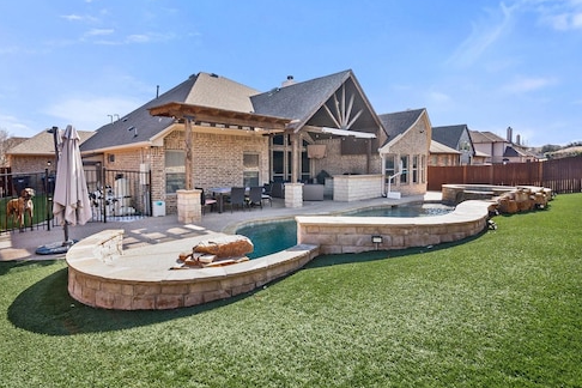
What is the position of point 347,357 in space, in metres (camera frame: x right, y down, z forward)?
(0.56, 1.60, 3.24)

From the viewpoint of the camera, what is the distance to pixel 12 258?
705cm

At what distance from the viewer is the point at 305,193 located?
16.7 meters

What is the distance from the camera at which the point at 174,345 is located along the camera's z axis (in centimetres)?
370

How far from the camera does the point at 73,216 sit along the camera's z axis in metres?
7.51

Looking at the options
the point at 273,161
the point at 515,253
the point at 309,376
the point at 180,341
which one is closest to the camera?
the point at 309,376

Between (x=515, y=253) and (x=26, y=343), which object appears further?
(x=515, y=253)

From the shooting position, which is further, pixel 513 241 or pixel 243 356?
pixel 513 241

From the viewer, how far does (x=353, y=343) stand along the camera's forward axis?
3.46 meters

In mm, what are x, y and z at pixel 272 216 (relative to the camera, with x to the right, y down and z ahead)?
(-682, 790, 11978)

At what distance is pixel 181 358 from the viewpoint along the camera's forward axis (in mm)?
3443

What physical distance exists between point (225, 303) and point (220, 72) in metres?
17.5

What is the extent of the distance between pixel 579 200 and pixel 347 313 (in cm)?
1251

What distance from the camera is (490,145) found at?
4958 cm

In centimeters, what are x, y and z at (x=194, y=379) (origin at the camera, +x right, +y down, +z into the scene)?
(-91, 173, 313)

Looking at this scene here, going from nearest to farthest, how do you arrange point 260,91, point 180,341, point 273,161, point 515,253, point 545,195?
1. point 180,341
2. point 515,253
3. point 545,195
4. point 273,161
5. point 260,91

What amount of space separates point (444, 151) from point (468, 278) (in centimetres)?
2820

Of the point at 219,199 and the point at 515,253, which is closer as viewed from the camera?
the point at 515,253

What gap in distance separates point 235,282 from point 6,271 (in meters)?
4.82

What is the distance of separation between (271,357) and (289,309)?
42.1 inches

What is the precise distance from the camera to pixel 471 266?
5.30 metres

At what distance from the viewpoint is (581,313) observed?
3.61m

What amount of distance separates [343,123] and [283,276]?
13415mm
